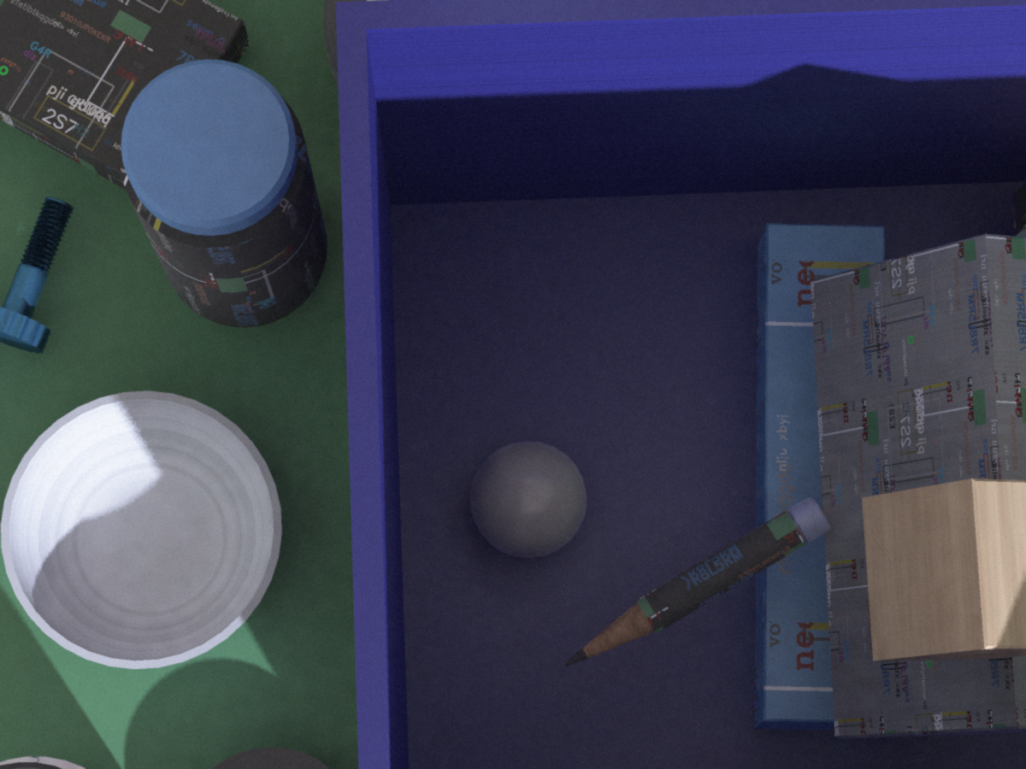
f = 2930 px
- Work out how far the jar near (225, 191) is from the camera's viewpoint.
- Around 96.4 centimeters.
- Let me check the distance from the jar near (225, 191) to the bolt near (33, 279).
- Straight line: 15.8 centimeters.
- Along the viewing direction, how far away is the marker near (712, 577)?
- Looks like 101.6 centimeters.
- distance the point at (860, 290) and the box near (910, 425)
- The distance is about 5.4 centimeters.
